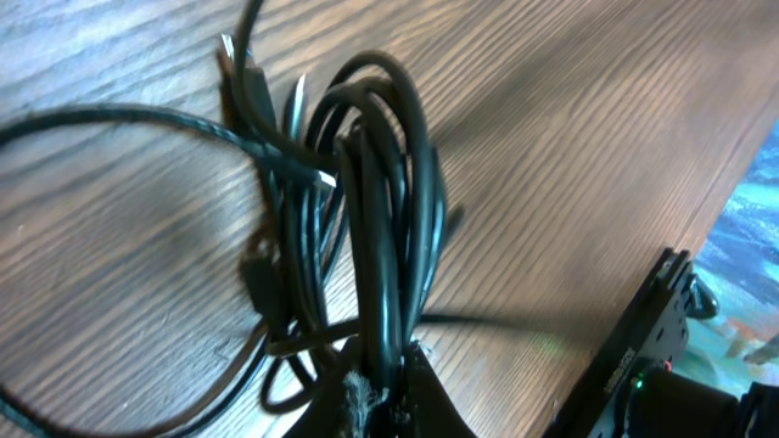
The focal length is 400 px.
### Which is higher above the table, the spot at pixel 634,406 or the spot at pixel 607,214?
spot at pixel 634,406

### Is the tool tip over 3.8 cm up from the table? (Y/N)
Y

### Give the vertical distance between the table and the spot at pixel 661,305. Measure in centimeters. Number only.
2.4

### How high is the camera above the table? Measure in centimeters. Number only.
16.8

